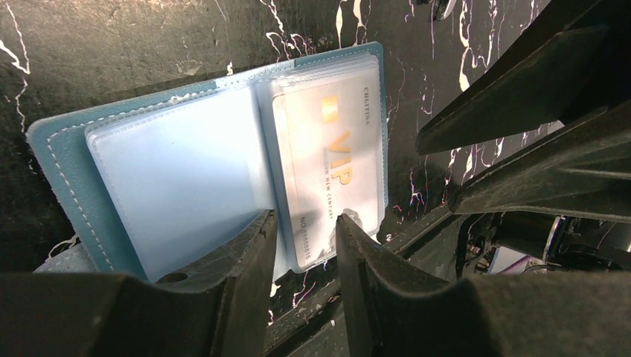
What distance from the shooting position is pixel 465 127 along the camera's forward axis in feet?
0.471

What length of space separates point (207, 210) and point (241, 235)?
2.0 centimetres

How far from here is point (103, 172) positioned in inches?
3.69

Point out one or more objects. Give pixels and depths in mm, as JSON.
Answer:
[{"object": "stitched blue card holder", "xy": [59, 149], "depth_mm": 88}, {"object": "black marbled worktop", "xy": [111, 37], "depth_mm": 99}]

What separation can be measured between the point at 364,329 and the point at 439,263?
0.980 feet

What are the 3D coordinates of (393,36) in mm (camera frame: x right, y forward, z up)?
(50, 190, 86)

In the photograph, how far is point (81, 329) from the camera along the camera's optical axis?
30mm

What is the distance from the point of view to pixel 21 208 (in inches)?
3.72

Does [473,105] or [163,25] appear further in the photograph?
[473,105]

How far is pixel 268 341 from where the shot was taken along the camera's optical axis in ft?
0.619

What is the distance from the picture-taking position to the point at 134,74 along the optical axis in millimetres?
106

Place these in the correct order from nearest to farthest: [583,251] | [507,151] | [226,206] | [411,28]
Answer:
[226,206]
[411,28]
[583,251]
[507,151]

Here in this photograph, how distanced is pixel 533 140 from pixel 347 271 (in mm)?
467

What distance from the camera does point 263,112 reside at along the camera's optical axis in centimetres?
12.9

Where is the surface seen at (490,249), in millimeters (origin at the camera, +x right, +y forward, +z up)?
(228, 402, -86)

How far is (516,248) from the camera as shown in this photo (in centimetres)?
37.8

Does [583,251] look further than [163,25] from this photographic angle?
Yes

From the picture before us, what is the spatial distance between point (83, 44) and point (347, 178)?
0.379ft
